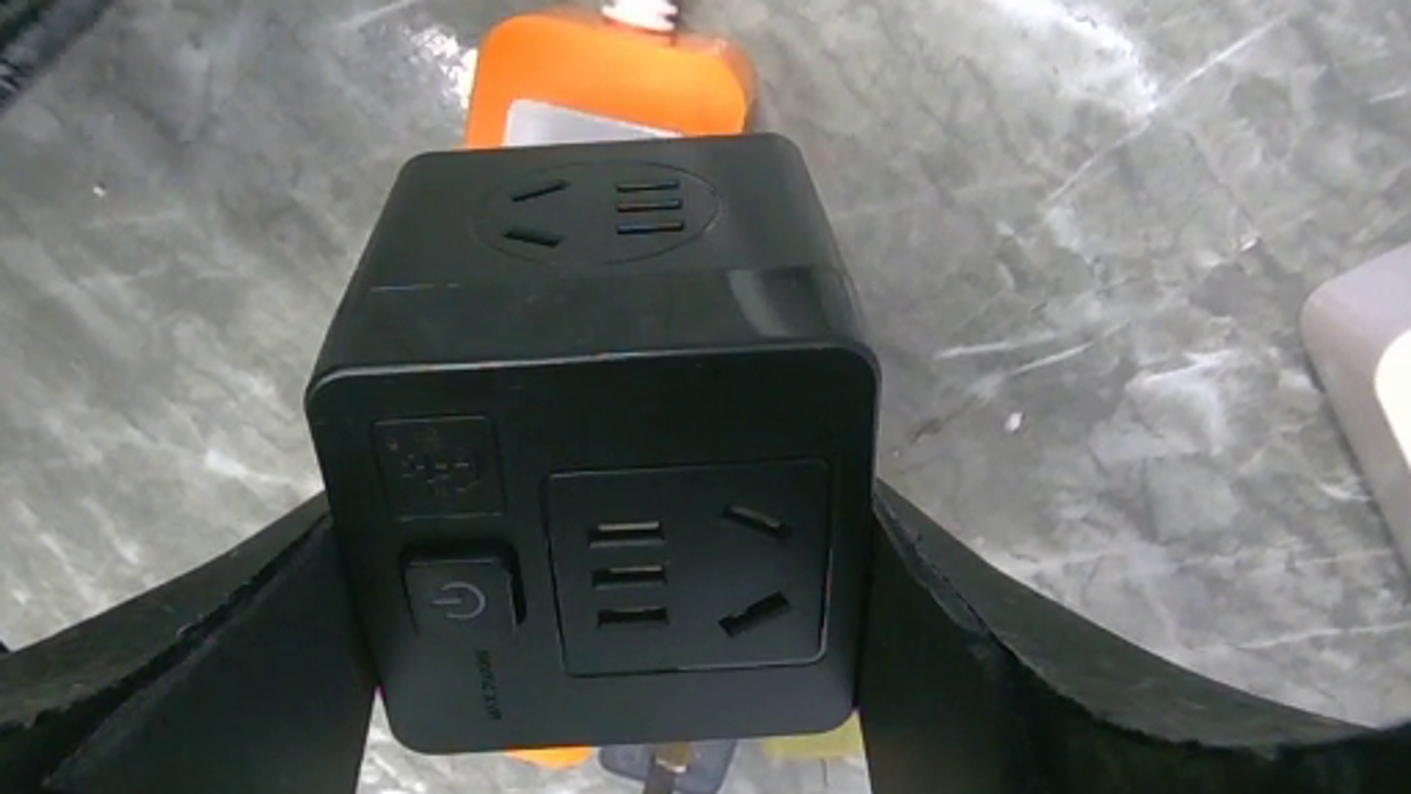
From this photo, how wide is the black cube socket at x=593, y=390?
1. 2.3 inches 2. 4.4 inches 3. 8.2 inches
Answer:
1
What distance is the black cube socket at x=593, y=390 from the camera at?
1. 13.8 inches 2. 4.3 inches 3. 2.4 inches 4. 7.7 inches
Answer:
2
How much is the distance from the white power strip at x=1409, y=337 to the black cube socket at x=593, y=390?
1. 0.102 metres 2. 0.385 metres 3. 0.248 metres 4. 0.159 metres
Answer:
4
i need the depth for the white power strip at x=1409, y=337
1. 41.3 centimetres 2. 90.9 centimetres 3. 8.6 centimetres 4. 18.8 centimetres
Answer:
4
